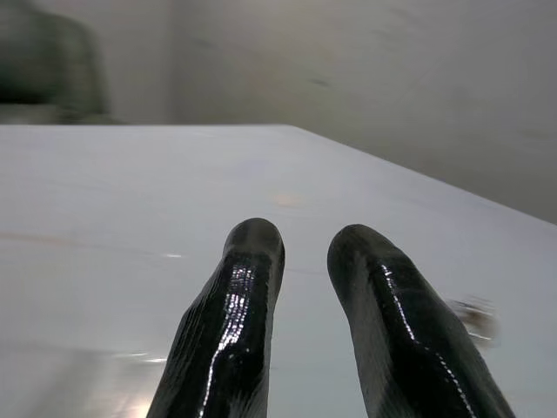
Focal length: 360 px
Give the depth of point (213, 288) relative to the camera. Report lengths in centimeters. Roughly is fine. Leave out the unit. 7
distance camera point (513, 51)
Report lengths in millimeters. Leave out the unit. 759
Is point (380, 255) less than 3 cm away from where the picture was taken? no
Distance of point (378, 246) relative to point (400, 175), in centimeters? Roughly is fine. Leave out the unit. 69
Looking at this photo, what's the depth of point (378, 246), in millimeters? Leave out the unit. 83
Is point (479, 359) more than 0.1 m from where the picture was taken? no
